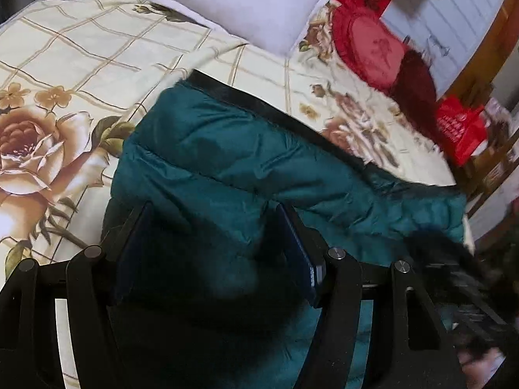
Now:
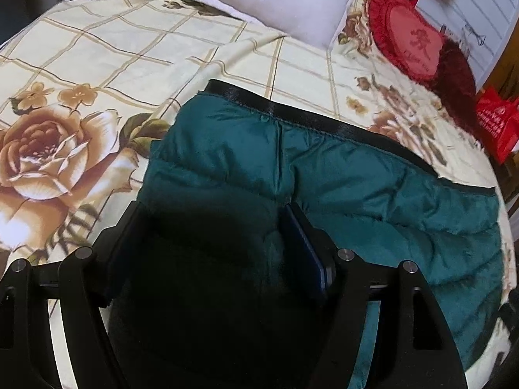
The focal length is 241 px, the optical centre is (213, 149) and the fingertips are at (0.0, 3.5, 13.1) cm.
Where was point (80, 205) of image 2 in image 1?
[59, 198]
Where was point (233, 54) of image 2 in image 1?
[195, 62]
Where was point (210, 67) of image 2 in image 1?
[174, 74]
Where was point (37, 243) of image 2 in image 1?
[20, 235]
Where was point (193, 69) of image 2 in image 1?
[158, 75]
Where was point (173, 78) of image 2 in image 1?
[140, 84]
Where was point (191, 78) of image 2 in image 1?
[156, 85]
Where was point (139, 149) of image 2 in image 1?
[109, 149]
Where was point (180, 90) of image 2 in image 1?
[146, 96]
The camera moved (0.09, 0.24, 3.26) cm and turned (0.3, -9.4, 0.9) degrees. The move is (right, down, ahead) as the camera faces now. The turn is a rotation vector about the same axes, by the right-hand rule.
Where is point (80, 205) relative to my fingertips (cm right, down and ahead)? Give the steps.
Match in image 1: (59, 198)
Lens distortion: too large to triangulate
Depth ≈ 17.1 cm
Right of the camera ≈ -10.8 cm
Down from the camera ≈ 4.6 cm
Offset = (right, down, depth) - fingertips = (-10.8, 4.6, 17.1) - (0.0, 3.5, 13.1) = (-10.8, 1.1, 4.0) cm
Would the fingertips close on that exact spot? no
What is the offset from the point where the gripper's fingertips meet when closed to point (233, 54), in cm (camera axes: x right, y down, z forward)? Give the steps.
Match in image 1: (195, 62)
Lens distortion: small
Corrected for the turn = (195, 62) rotated by (-0.3, 9.4, -0.9) degrees = (233, 63)
Disparity in y = 63 - 54 = 9 px, too small to triangulate
Depth ≈ 33.2 cm
Right of the camera ≈ 2.9 cm
Down from the camera ≈ -13.8 cm
Offset = (right, down, depth) - fingertips = (2.9, -13.8, 33.2) - (0.0, 3.5, 13.1) = (2.9, -17.3, 20.1) cm
Would the fingertips close on that exact spot? no
